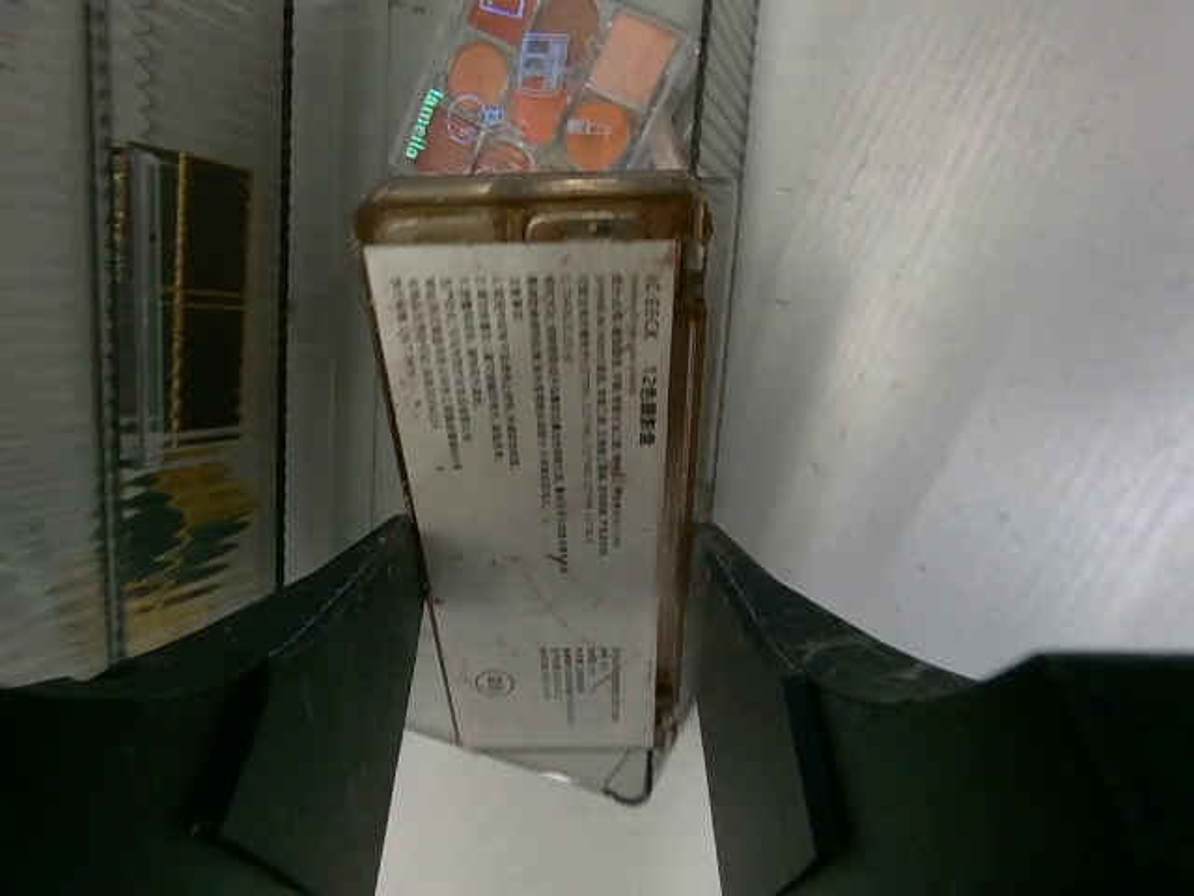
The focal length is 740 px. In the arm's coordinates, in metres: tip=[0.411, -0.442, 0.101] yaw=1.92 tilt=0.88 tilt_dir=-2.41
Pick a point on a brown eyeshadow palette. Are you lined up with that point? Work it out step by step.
Brown eyeshadow palette: at (532, 430)
Where the gripper would land if lowered vertically: (556, 537)
Error right in the image ~ 0.007 m, after correcting for the viewing angle (in raw pixels, the point is left of the landing spot)
Error up in the image ~ 0.023 m
Image right, in the arm's axes = (cos(yaw), sin(yaw)) = (cos(1.92), sin(1.92)) = (-0.342, 0.940)
Image up, in the arm's axes = (-sin(yaw), cos(yaw)) = (-0.940, -0.342)
Move = error right * image right + error up * image up = 0.007 * (-0.342, 0.940) + 0.023 * (-0.940, -0.342) = (-0.024, -0.001) m
Target = tip + move = (0.411, -0.442) + (-0.024, -0.001) = (0.387, -0.443) m
Length of the move = sqrt((-0.024)**2 + (-0.001)**2) = 0.024 m
Lined up (within 0.02 m)? 0.024 >= 0.02, so no
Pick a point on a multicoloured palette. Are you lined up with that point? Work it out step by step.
Multicoloured palette: at (541, 84)
Where the gripper would land if lowered vertically: (556, 537)
Error right in the image ~ -0.030 m
Error up in the image ~ 0.112 m
Image right, in the arm's axes = (cos(yaw), sin(yaw)) = (cos(1.92), sin(1.92)) = (-0.342, 0.940)
Image up, in the arm's axes = (-sin(yaw), cos(yaw)) = (-0.940, -0.342)
Move = error right * image right + error up * image up = -0.030 * (-0.342, 0.940) + 0.112 * (-0.940, -0.342) = (-0.095, -0.067) m
Target = tip + move = (0.411, -0.442) + (-0.095, -0.067) = (0.316, -0.509) m
Length of the move = sqrt((-0.095)**2 + (-0.067)**2) = 0.116 m
Lined up (within 0.02 m)? 0.116 >= 0.02, so no
